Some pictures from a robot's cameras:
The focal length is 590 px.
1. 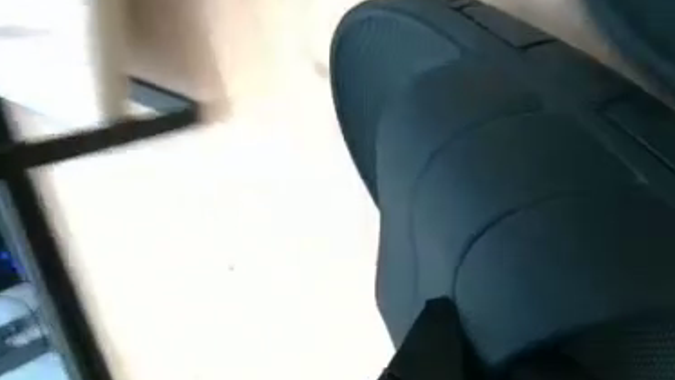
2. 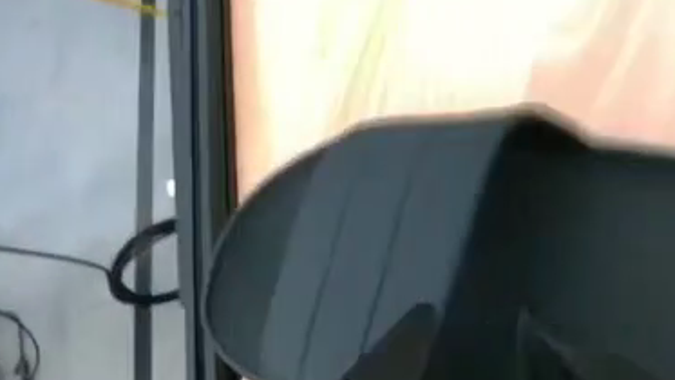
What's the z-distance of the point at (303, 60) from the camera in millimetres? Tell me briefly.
I'd estimate 327 mm.

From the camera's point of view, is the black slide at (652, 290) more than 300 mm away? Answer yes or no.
No

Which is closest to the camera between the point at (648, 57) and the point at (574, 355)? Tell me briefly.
That would be the point at (574, 355).

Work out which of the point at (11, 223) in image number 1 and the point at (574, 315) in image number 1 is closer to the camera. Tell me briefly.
I'd say the point at (574, 315) in image number 1.

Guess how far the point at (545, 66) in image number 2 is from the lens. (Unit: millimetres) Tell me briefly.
It's roughly 193 mm from the lens.

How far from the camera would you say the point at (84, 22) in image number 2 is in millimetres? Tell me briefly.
Roughly 2290 mm from the viewpoint.

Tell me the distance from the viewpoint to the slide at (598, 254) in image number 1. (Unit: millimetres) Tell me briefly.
85 mm.

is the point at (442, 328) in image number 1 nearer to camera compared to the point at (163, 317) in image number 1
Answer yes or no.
Yes

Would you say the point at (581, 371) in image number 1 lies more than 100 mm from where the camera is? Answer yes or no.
No

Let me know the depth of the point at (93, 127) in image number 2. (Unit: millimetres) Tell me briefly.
The camera is 2072 mm from the point at (93, 127) in image number 2.

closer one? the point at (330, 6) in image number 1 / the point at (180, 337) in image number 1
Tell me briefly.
That's the point at (330, 6) in image number 1.

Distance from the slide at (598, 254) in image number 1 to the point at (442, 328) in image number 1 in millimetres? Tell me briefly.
Approximately 27 mm.

